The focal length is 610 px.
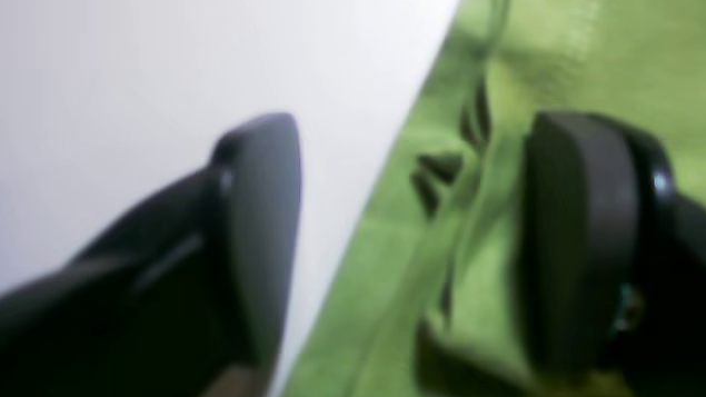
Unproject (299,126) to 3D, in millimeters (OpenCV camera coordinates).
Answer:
(-11, -15, 131)

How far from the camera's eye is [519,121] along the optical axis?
11.7 cm

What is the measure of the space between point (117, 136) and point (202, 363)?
0.223 ft

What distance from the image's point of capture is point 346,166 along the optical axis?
0.126 m

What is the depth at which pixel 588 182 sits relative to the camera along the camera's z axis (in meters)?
0.077

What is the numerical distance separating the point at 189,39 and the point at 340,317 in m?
0.071

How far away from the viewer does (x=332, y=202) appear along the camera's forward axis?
12.5cm

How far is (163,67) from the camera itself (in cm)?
13.9

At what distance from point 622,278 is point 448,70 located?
0.062 m

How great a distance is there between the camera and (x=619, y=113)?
0.116 metres

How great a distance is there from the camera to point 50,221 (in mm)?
135

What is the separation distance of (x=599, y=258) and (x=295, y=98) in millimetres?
77

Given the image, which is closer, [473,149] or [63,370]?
[63,370]

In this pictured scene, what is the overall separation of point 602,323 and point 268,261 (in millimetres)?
52

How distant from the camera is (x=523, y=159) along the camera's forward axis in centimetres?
11.2

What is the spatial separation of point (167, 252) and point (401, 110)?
0.064 meters

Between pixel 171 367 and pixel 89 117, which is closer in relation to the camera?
pixel 171 367

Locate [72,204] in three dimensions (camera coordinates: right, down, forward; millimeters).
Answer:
(-59, 1, 135)

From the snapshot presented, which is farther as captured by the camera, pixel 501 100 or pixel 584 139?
pixel 501 100

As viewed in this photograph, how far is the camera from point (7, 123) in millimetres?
141

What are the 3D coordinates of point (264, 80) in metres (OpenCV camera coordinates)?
(-0.019, -0.026, 0.134)
